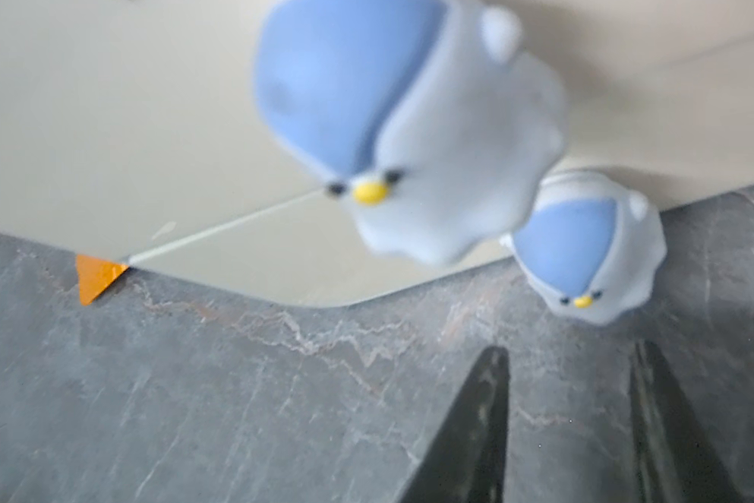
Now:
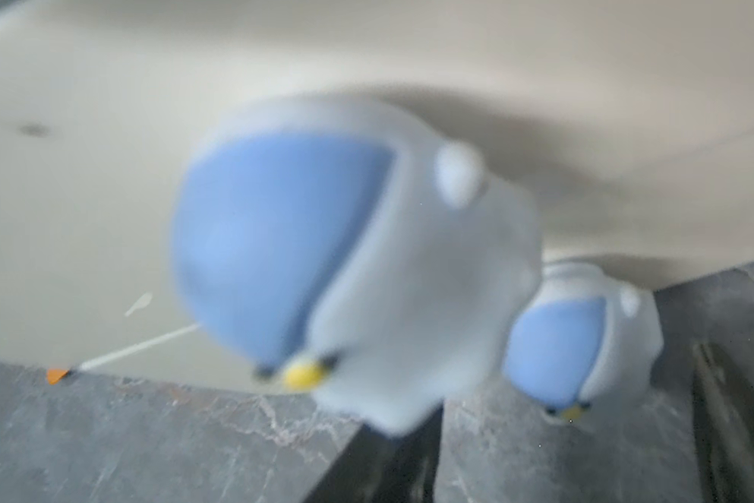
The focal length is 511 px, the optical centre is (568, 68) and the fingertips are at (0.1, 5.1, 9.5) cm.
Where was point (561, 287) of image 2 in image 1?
[575, 188]
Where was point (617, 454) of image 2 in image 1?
[621, 356]
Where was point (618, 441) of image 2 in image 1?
[622, 345]
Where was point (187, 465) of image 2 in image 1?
[217, 373]
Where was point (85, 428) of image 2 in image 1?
[118, 344]
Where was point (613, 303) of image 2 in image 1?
[623, 205]
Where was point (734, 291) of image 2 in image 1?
[733, 212]
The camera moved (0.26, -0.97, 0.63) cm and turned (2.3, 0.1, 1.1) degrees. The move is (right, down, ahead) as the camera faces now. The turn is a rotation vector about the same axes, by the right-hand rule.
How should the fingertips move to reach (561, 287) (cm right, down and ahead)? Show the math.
In image 1: (575, 188)
Lens distortion: small
Without the rotation = (575, 188) rotated by (-2.3, -0.1, -1.1) degrees = (577, 210)
Shift in y = 210 − 287 = -77 px
Pixels from centre = 210 − 68 = 142 px
Depth = (focal length × move down − pixels from centre × move ahead) ÷ shift = (511 × (-0.97) − 142 × 0.63) ÷ (-77) = (-495.67 − 89.46) ÷ (-77) = -585.13 ÷ (-77) = 7.6 cm
Right of the camera ≈ -0.1 cm
Down from the camera ≈ 3.0 cm
Offset = (right, down, depth) − fingertips = (-0.1, 3.0, 7.6) − (0.1, 5.1, 9.5) = (-0.2, -2.1, -1.9) cm
Would the fingertips close on that exact spot? no
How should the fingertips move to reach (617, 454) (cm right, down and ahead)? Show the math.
In image 1: (621, 356)
Lens distortion: small
Without the rotation = (621, 356) rotated by (-2.3, -0.1, -1.1) degrees = (627, 383)
Shift in y = 383 − 454 = -71 px
Pixels from centre = 383 − 68 = 315 px
Depth = (focal length × move down − pixels from centre × move ahead) ÷ shift = (511 × (-0.97) − 315 × 0.63) ÷ (-71) = (-495.67 − 198.45) ÷ (-71) = -694.12 ÷ (-71) = 9.8 cm
Right of the camera ≈ 0.9 cm
Down from the camera ≈ 6.9 cm
Offset = (right, down, depth) − fingertips = (0.9, 6.9, 9.8) − (0.1, 5.1, 9.5) = (0.8, 1.8, 0.3) cm
Would the fingertips close on that exact spot? maybe
